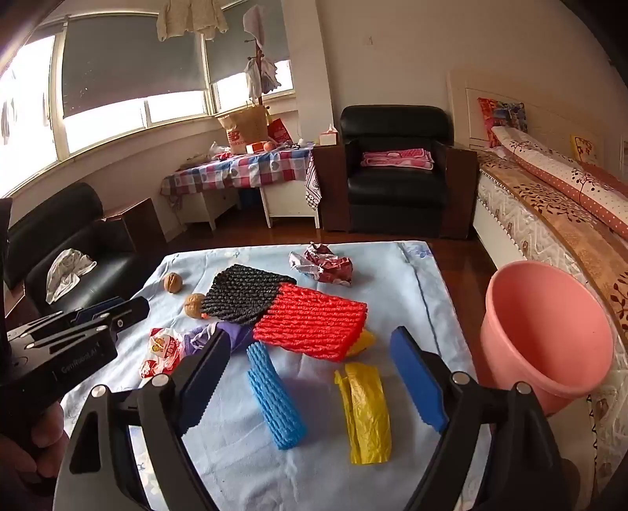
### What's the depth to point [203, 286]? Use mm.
373 millimeters

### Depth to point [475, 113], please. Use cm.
117.2 centimeters

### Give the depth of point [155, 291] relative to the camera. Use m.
0.369 meters

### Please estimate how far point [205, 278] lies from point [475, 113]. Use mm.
1934 millimeters

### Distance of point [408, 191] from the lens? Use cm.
118.8 centimeters

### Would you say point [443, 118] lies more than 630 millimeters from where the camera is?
yes

